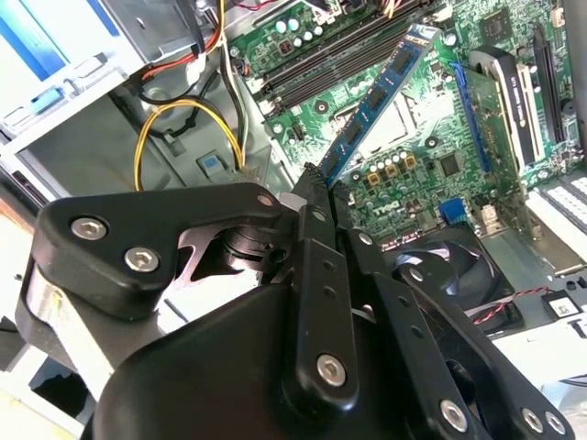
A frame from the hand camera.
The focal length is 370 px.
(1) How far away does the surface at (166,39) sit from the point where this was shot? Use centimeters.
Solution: 18.8 cm
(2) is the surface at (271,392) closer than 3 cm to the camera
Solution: no
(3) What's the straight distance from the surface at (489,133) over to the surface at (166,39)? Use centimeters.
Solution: 24.0 cm
